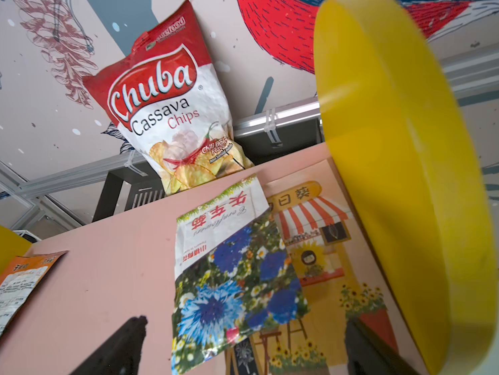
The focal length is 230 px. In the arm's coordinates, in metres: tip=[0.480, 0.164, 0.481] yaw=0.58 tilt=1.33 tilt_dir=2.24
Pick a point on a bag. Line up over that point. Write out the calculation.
Bag: at (158, 93)
Where the gripper would land: (276, 368)
Offset right in the image ~ -0.101 m
Offset up in the image ~ 0.266 m
Image right, in the arm's axes = (cos(yaw), sin(yaw)) = (cos(0.58), sin(0.58)) = (0.836, 0.548)
Image up, in the arm's axes = (-sin(yaw), cos(yaw)) = (-0.548, 0.836)
Move = offset right * image right + offset up * image up = -0.101 * (0.836, 0.548) + 0.266 * (-0.548, 0.836) = (-0.230, 0.167) m
New position = tip + move = (0.480, 0.164) + (-0.230, 0.167) = (0.250, 0.331) m
Distance to move = sqrt((-0.230)**2 + 0.167**2) = 0.284 m
Lined up before moving (within 0.02 m)? 0.284 >= 0.02, so no
